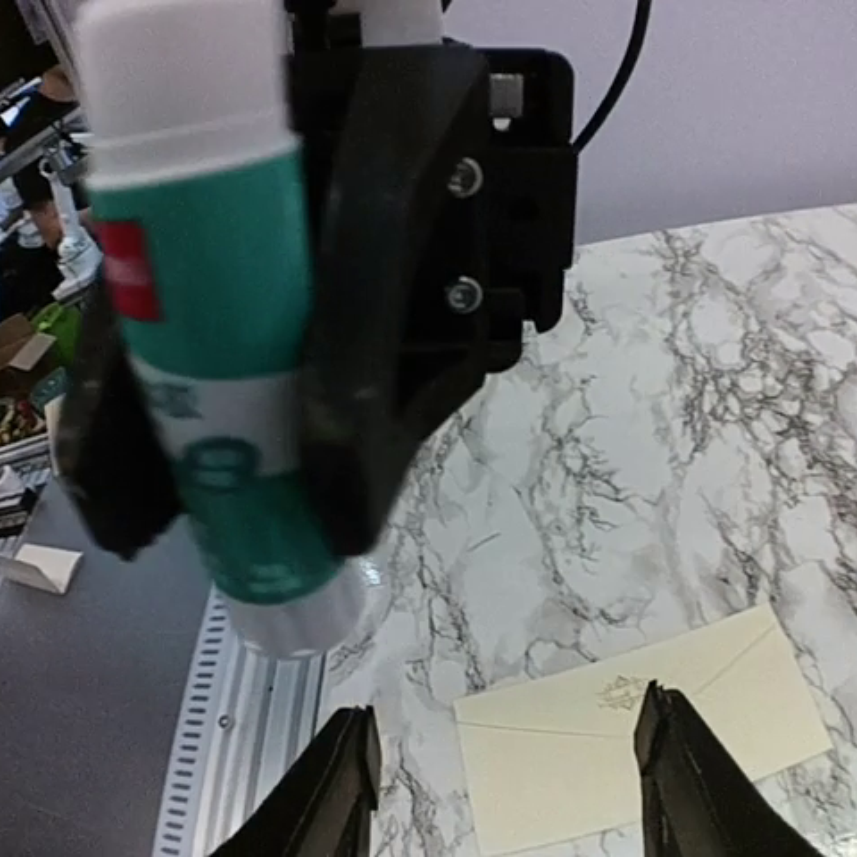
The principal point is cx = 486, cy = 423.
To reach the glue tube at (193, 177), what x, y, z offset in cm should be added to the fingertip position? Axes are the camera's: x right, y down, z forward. [-2.4, -7.1, -5.3]
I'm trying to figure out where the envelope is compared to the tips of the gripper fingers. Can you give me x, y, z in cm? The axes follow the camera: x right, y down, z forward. [3.6, 14.4, 25.2]
